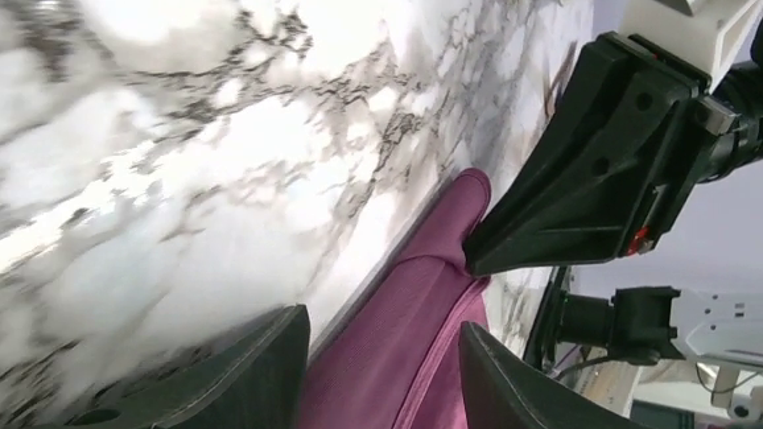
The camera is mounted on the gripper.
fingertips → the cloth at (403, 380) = 0.069 m
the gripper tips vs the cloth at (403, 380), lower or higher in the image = higher
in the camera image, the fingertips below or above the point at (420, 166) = below
